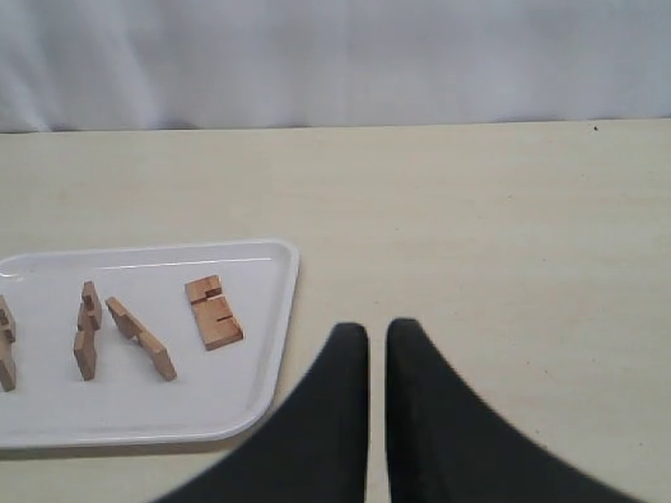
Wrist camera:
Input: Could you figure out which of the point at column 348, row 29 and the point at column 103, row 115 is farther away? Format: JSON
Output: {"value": "point at column 103, row 115"}
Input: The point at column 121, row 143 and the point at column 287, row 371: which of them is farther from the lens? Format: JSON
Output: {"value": "point at column 121, row 143"}
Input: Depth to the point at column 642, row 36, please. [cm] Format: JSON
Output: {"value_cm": 60.1}
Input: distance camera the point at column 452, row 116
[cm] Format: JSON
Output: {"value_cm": 68.2}
